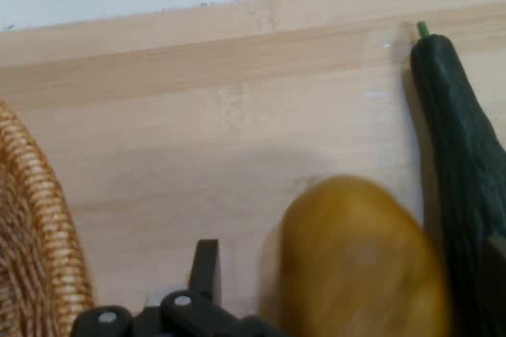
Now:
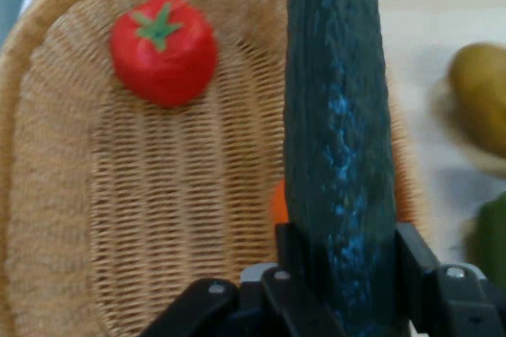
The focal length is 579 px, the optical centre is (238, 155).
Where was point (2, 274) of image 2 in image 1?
out of view
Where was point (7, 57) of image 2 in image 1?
out of view
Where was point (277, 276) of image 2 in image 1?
on the gripper
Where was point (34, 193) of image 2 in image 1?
out of view
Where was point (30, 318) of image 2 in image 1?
out of view
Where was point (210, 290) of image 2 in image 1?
on the gripper
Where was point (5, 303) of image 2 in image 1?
out of view
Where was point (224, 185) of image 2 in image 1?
out of view
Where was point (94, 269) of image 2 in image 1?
out of view
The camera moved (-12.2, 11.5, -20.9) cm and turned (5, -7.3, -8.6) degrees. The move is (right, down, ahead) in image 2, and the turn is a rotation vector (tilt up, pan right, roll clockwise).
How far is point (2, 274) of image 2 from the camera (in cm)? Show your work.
Match in image 1: out of view, so can't triangulate
Depth: about 35.2 cm
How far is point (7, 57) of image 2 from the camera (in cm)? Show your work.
Match in image 1: out of view, so can't triangulate
Depth: about 39.6 cm
